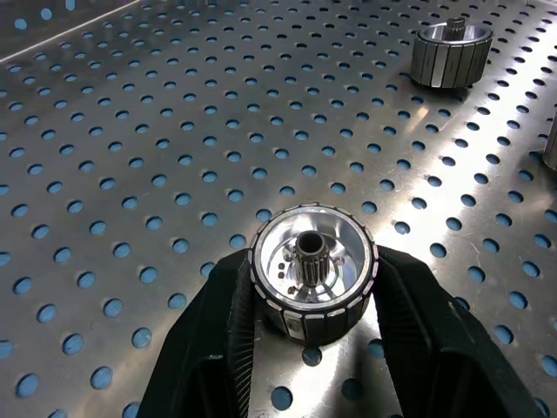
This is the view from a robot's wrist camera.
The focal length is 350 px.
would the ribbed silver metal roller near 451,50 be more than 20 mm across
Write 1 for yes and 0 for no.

1

